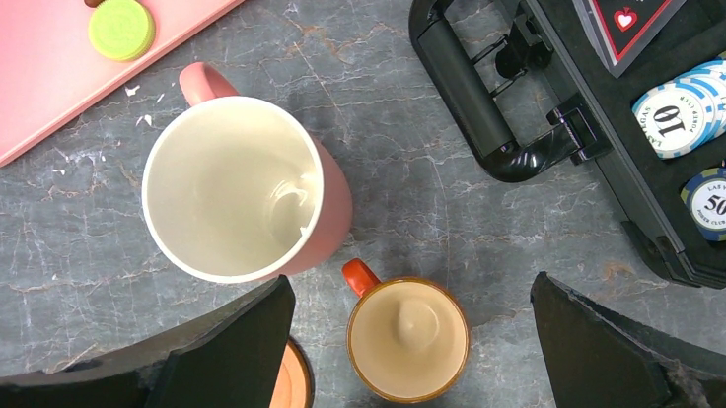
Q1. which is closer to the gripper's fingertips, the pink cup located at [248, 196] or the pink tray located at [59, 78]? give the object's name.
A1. the pink cup

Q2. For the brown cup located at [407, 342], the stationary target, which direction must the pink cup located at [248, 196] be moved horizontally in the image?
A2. right

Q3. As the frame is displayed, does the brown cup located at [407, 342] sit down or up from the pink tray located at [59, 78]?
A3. down

